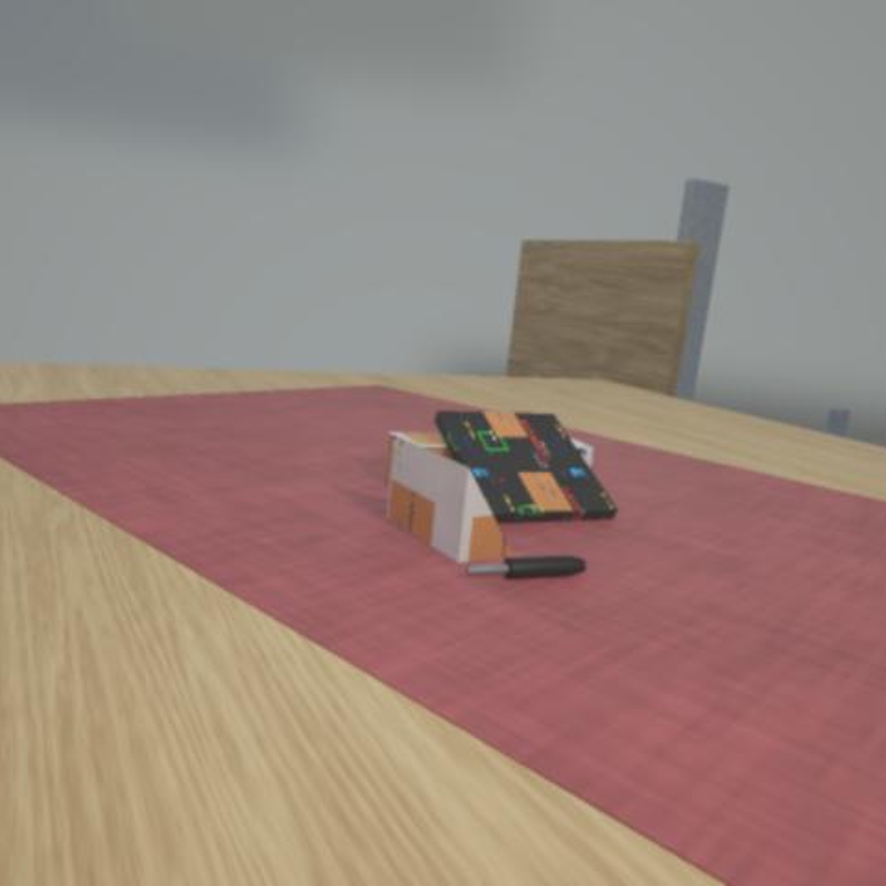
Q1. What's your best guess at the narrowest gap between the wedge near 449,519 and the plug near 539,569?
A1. 17 millimetres

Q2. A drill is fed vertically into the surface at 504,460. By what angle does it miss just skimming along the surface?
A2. 63 deg

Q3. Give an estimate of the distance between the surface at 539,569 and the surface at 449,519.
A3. 45 millimetres

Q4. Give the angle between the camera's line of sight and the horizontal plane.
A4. 12 deg

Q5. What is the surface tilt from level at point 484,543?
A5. 90 deg

